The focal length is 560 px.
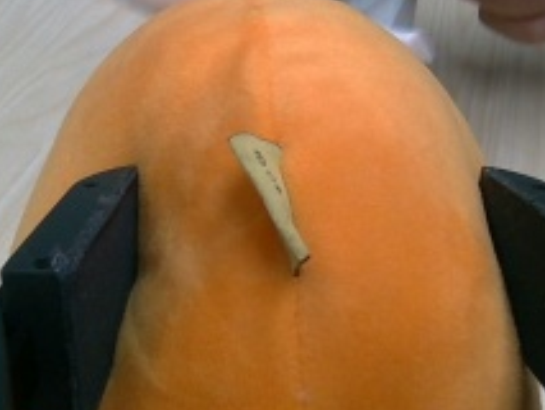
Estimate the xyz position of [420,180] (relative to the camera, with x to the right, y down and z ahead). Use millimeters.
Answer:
(21, -4, 81)

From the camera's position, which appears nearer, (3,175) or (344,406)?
(344,406)

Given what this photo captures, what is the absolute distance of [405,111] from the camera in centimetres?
8.5

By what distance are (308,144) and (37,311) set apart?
0.040 metres

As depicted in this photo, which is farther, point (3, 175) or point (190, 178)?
point (3, 175)

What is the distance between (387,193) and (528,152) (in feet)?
0.586

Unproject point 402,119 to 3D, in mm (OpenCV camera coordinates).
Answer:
(20, -13, 84)

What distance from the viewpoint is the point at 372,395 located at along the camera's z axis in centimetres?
7.1

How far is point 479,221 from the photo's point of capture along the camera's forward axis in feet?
0.279

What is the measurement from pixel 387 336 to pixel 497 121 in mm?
196

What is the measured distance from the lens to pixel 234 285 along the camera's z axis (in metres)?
0.075

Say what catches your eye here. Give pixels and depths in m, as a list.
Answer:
- small yellow tag (272,198): 0.072 m
- plush (356,106): 0.081 m

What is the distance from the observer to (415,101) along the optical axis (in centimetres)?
8.9

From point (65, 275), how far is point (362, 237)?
0.123 feet

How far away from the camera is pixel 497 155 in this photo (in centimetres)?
23.0

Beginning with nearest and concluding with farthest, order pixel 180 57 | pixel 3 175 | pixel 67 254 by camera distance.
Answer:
pixel 67 254 < pixel 180 57 < pixel 3 175

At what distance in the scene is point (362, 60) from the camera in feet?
0.286

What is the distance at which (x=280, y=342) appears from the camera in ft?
0.237
